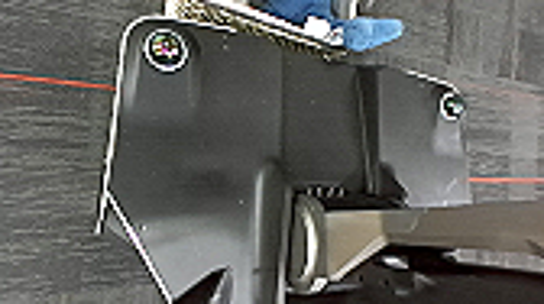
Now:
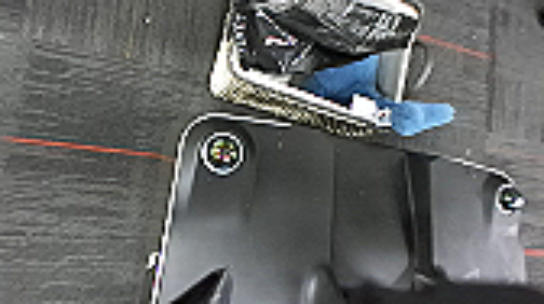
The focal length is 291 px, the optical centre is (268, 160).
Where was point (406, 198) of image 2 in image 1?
[357, 109]
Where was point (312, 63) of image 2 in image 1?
out of view
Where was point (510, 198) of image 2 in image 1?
[453, 105]
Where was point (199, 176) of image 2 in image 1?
[143, 72]
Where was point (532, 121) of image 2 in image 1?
[490, 56]
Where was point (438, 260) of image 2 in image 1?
[385, 157]
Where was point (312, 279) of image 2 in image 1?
[261, 172]
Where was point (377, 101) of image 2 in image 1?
[330, 22]
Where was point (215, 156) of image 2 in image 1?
[157, 53]
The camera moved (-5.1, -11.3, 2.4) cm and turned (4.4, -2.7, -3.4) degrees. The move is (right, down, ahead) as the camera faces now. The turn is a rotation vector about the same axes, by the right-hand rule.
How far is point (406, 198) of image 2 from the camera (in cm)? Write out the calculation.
Match in image 1: (357, 109)
Lens distortion: small
Corrected for the turn = (357, 109) rotated by (-4.4, 2.7, 3.4) degrees = (374, 137)
Parallax in y = 137 - 198 = -61 px
Pixels from centre = 137 - 160 = -23 px
Depth = (focal length * move down - pixels from centre * move ahead) / parallax = (291 * (-11.3) - (-23) * 2.4) / (-61) = (-3288.3 - (-55.2)) / (-61) = -3233.1 / (-61) = 53.0 cm
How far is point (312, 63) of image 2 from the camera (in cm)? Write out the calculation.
Match in image 1: out of view, so can't triangulate
Estimated depth ~ 46.2 cm
